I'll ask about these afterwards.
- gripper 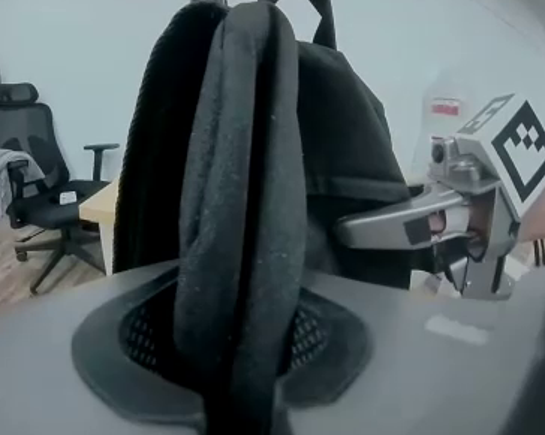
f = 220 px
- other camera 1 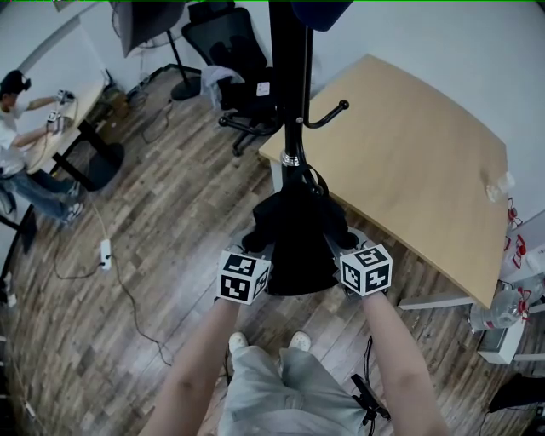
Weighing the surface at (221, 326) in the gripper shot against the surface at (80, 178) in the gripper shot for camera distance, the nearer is the surface at (221, 326) in the gripper shot.
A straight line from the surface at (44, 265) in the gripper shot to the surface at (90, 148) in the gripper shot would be seventy-two centimetres long.
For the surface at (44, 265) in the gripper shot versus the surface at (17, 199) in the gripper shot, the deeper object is the surface at (44, 265) in the gripper shot.
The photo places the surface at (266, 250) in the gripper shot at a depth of eight centimetres.
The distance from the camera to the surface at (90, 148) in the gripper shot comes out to ninety-five centimetres.
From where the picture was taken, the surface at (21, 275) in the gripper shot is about seventy-seven centimetres away.
